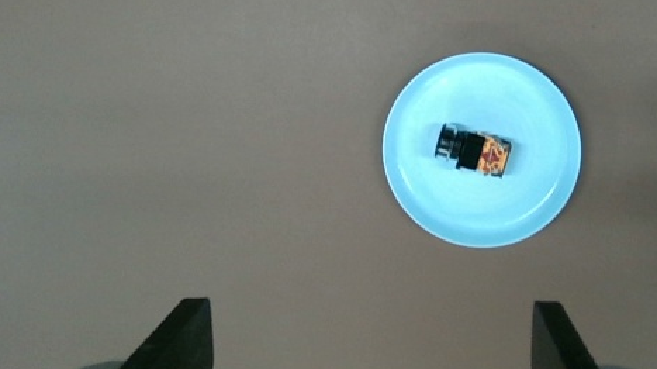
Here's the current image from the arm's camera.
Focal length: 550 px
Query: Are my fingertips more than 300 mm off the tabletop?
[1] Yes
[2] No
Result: 1
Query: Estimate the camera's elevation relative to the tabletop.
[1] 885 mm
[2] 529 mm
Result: 2
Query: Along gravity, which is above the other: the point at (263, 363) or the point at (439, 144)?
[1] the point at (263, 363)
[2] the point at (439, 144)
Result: 2
